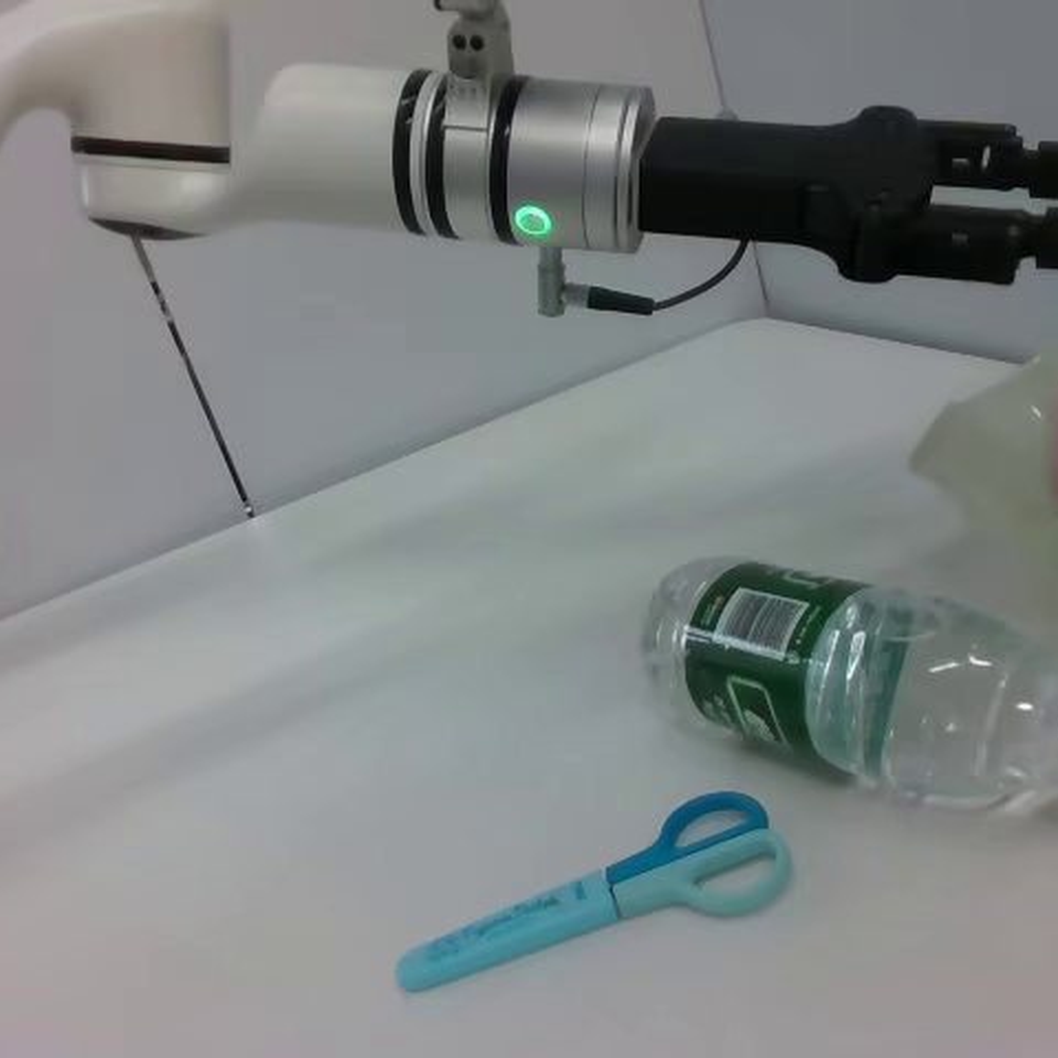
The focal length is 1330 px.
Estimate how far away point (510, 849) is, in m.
0.457
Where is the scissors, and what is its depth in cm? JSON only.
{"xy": [662, 876], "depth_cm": 40.7}
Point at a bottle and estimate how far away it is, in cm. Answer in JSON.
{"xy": [911, 693], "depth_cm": 39.5}
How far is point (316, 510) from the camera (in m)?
0.857
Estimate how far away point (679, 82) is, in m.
0.906
